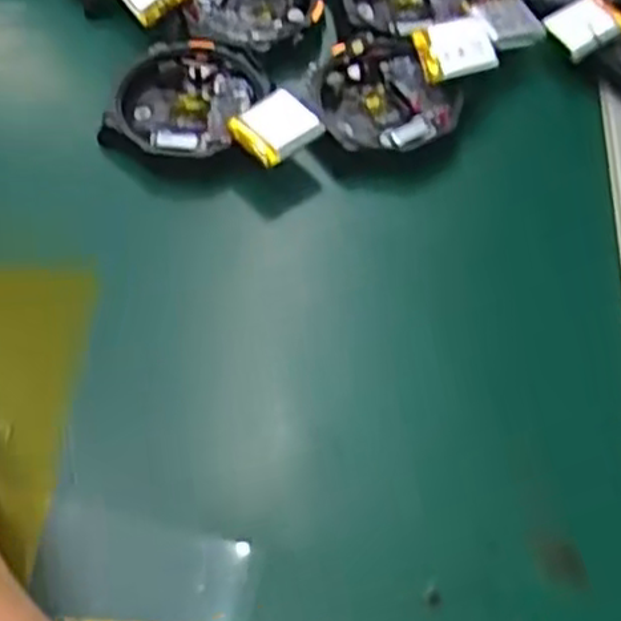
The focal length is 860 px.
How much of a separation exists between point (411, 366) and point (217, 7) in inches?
5.66

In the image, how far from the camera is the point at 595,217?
29.9 centimetres

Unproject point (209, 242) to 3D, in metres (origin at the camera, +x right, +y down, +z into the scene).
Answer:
(-0.034, -0.023, 0.289)

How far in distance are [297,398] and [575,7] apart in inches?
6.57

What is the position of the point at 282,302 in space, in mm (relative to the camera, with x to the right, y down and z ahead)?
(-10, -3, 301)

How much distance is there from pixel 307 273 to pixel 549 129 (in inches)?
3.66

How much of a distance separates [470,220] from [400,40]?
64 millimetres

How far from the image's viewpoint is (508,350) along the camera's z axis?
315 millimetres

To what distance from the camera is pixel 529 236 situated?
0.297 m

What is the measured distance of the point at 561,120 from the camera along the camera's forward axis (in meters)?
0.289

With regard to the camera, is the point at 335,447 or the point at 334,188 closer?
the point at 334,188

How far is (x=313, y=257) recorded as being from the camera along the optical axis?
11.36 inches

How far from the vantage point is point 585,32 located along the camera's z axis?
0.284 meters

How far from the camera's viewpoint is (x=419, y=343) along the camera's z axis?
0.315 metres

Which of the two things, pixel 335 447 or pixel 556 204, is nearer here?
pixel 556 204

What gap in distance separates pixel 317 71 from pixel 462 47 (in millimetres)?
47

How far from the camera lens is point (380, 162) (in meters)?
0.270

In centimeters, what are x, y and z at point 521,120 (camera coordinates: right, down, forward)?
(6.9, -6.2, 28.3)

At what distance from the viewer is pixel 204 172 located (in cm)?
26.7

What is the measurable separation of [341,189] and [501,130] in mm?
56
